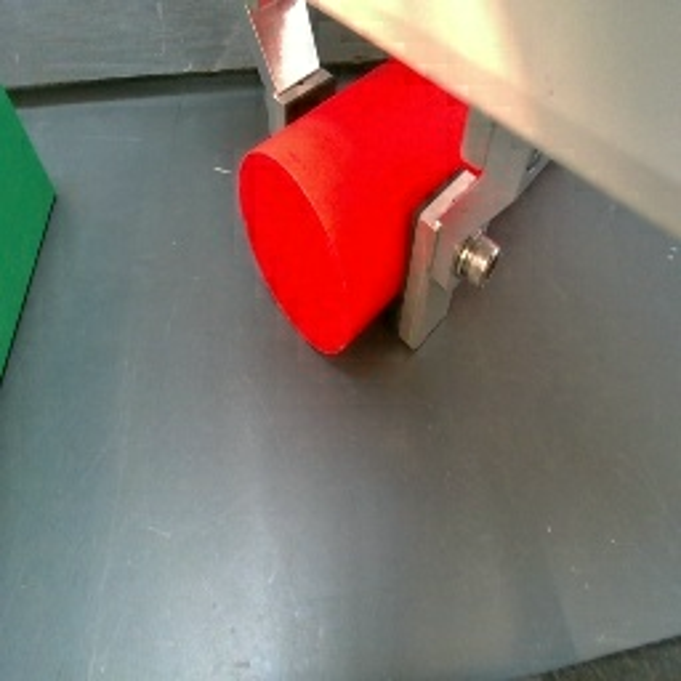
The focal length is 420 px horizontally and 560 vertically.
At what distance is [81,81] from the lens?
207mm

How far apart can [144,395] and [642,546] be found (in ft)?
0.469

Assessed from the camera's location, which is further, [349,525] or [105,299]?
[105,299]

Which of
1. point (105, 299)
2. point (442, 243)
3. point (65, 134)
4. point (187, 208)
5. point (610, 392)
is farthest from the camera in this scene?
point (65, 134)

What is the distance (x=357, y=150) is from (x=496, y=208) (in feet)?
0.120

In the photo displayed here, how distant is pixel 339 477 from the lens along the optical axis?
4.57 inches

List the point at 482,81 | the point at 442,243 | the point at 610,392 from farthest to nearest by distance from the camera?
the point at 610,392, the point at 442,243, the point at 482,81

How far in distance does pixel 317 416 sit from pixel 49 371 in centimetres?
8.9

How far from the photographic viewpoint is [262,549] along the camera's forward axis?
0.107 metres

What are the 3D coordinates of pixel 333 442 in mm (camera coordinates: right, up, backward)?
(0, -22, -121)

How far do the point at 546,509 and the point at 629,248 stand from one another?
0.094m

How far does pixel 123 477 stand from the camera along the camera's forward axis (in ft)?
0.383

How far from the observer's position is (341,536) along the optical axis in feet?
0.356

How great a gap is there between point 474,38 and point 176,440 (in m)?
0.106

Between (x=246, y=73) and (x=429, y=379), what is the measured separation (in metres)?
0.157

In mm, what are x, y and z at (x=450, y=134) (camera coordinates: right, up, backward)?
(34, 46, -120)

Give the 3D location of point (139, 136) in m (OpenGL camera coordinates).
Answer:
(-0.091, 0.073, -0.196)

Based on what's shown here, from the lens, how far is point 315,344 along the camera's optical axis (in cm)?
13.3

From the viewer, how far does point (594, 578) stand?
103 mm

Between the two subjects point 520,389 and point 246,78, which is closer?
point 520,389

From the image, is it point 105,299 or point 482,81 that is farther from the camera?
point 105,299

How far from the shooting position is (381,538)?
0.355 feet

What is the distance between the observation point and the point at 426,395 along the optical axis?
128mm
